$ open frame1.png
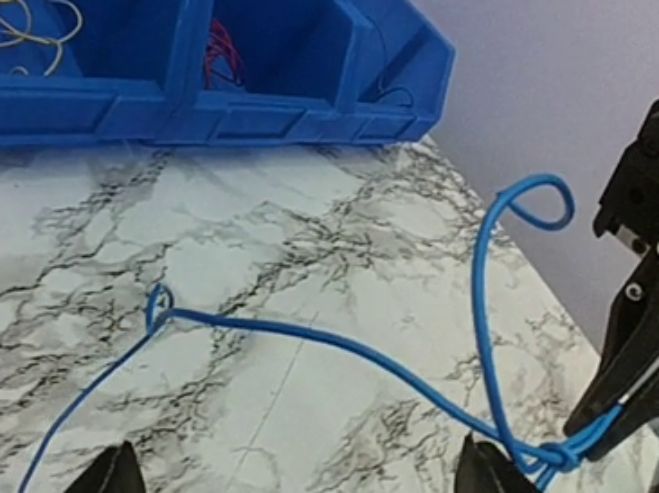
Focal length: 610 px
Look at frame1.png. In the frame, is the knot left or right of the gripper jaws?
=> left
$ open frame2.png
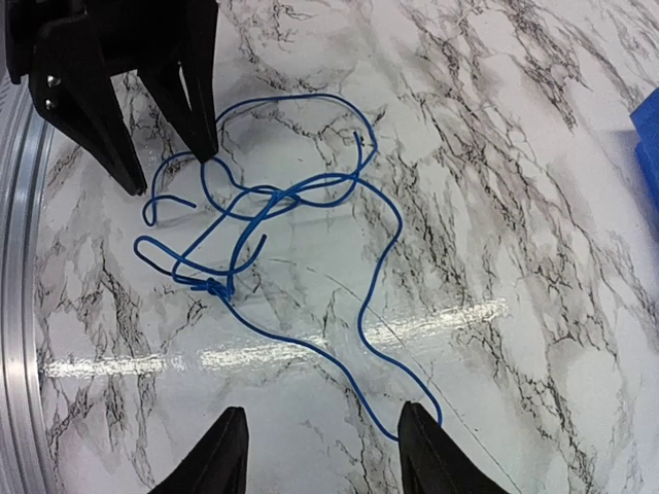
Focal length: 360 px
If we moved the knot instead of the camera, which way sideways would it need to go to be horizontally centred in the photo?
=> right
